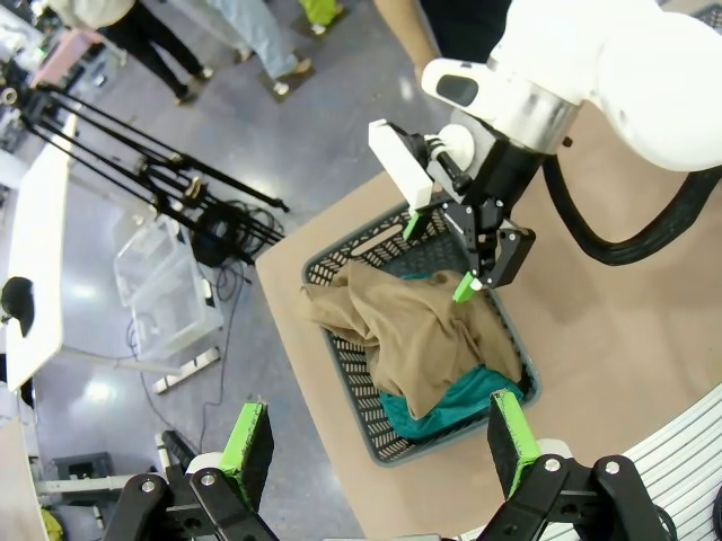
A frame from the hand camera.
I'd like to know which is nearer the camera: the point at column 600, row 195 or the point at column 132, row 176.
The point at column 600, row 195

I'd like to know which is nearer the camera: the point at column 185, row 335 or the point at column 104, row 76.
The point at column 185, row 335

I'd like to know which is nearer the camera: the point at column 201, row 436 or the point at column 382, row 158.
The point at column 382, row 158

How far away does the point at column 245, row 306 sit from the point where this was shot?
Roughly 1.83 m

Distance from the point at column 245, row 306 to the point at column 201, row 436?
Roughly 0.67 m

